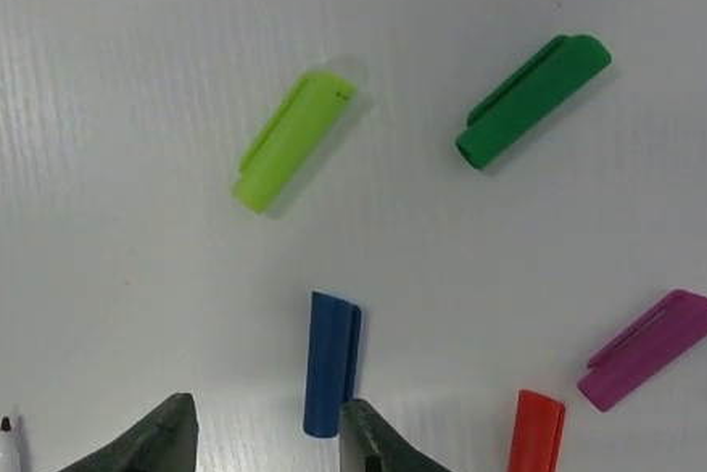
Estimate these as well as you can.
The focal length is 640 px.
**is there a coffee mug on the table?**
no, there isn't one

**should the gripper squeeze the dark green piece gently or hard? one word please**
gently

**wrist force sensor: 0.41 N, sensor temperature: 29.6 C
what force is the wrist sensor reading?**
0.41 N

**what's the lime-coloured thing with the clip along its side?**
it looks like a pen or marker cap.

